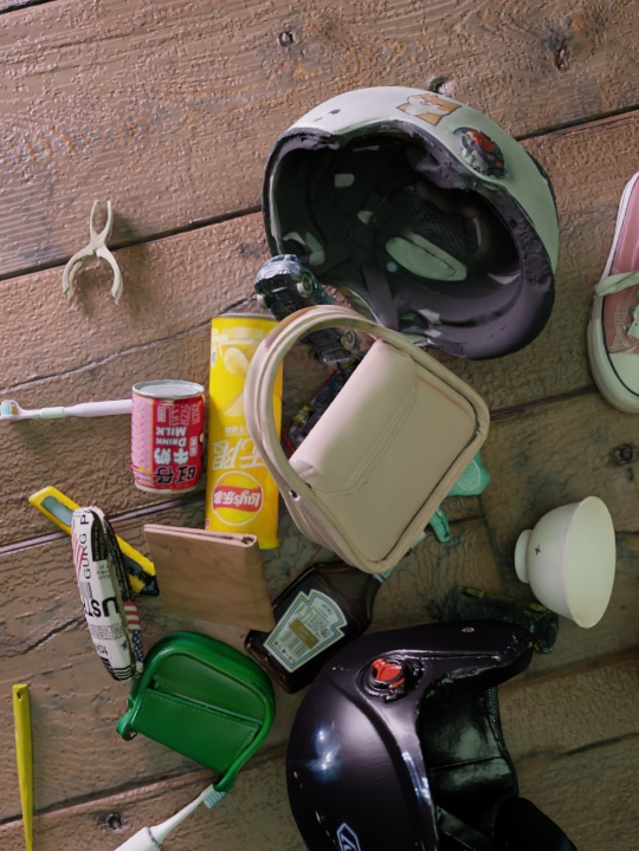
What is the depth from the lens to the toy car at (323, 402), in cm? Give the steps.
Edge pixels: (360, 354), (287, 453)
Actual span parallel to the image plane ≈ 11.5 cm
Span in the image = √((360 − 287)² + (453 − 354)²) = 123 px
Focal length ≈ 1090 px
Depth = focal length × actual span / span in the image = 1090 × 11.5 / 123 = 101.9 cm
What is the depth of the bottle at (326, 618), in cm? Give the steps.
Edge pixels: (273, 679), (390, 571)
Actual span parallel to the image plane ≈ 14.8 cm
Span in the image = √((390 − 273)² + (679 − 571)²) = 159 px
Depth = focal length × actual span / span in the image = 1090 × 14.8 / 159 = 101.5 cm
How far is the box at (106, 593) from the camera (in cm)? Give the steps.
Edge pixels: (84, 506), (127, 680)
Actual span parallel to the image plane ≈ 16.3 cm
Span in the image = √((127 − 84)² + (680 − 506)²) = 179 px
Depth = focal length × actual span / span in the image = 1090 × 16.3 / 179 = 99.3 cm
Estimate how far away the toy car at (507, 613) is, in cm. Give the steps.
Edge pixels: (446, 596), (557, 635)
Actual span parallel to the image plane ≈ 11.0 cm
Span in the image = √((557 − 446)² + (635 − 596)²) = 118 px
Depth = focal length × actual span / span in the image = 1090 × 11.0 / 118 = 101.6 cm
